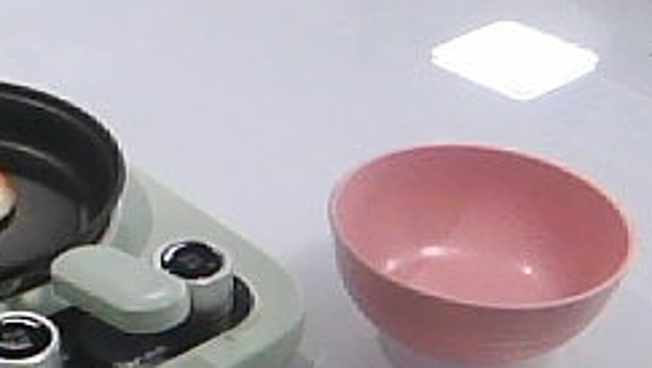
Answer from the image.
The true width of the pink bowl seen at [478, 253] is 13.6 centimeters.
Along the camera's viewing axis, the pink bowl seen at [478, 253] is 64.2 centimeters out.
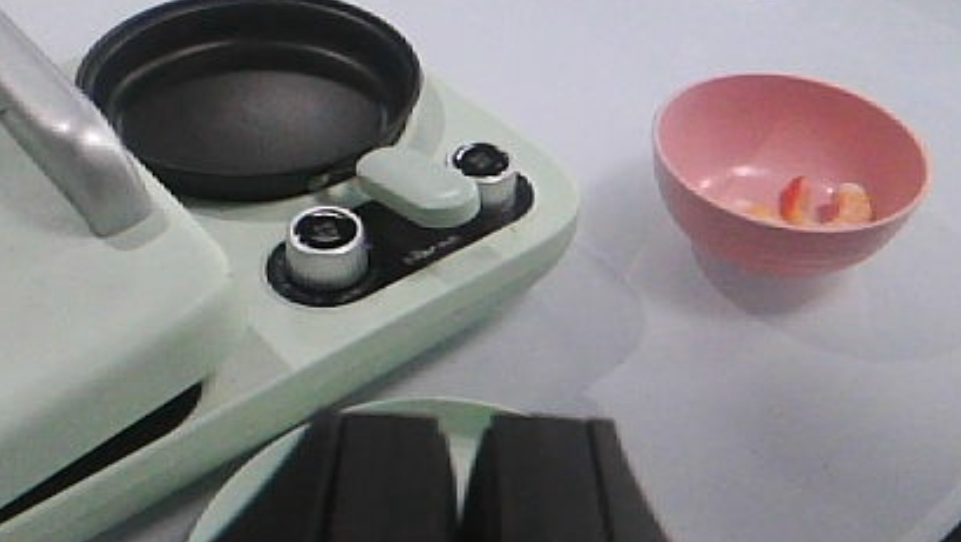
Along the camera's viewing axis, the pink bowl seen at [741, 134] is 63.5 centimeters out.
